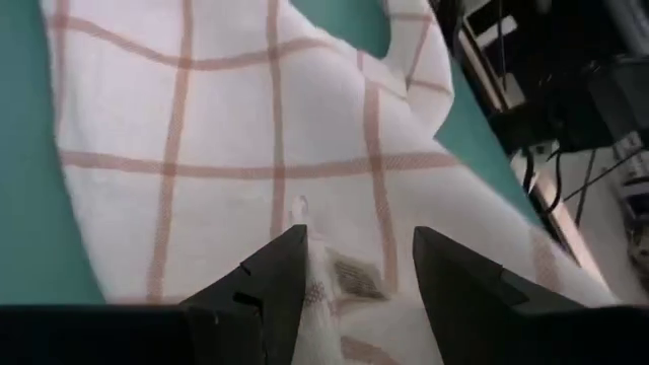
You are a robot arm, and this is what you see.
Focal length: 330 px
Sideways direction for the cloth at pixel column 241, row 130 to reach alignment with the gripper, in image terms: right.
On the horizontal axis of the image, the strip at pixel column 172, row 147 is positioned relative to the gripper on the left.
